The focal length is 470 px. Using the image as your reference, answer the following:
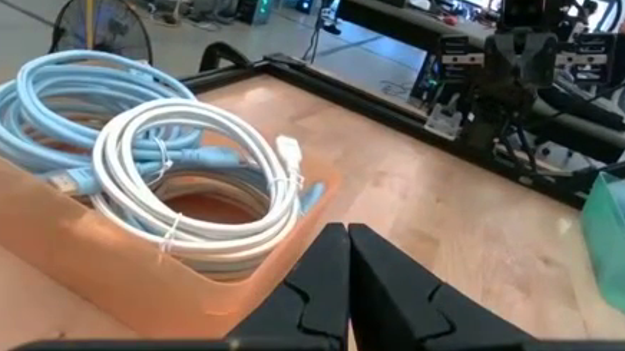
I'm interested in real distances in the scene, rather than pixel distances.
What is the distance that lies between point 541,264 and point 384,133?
29.7 cm

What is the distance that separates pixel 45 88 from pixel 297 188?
0.664ft

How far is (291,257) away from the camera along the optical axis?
1.130 feet

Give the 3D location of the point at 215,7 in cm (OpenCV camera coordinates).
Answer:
(-86.7, -150.0, 406.8)

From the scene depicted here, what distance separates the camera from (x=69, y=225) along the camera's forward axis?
255 mm

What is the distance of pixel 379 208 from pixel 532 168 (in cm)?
34.3

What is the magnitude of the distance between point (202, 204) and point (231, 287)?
0.162m

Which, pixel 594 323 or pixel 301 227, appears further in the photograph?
pixel 594 323

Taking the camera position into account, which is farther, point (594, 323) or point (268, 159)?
point (594, 323)

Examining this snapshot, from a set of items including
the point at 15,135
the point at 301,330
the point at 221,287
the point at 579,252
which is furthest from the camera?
the point at 579,252

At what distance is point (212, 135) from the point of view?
35.7cm

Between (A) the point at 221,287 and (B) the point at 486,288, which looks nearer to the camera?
(A) the point at 221,287

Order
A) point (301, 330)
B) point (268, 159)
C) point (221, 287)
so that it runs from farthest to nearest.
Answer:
point (268, 159) → point (221, 287) → point (301, 330)

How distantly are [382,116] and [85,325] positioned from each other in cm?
58.2

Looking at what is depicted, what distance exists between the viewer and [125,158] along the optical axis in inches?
10.74

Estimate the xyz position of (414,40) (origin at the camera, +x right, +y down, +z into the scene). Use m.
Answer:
(0.236, -0.312, 1.067)

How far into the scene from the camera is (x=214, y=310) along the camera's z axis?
24.2cm

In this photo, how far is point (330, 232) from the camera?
0.333 feet

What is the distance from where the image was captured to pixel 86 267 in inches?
10.41

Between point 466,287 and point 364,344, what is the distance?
36.3 centimetres

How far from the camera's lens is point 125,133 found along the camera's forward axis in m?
0.287

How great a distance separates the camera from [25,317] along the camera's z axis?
0.832 feet

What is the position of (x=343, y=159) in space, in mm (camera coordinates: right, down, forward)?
(38, -20, 577)
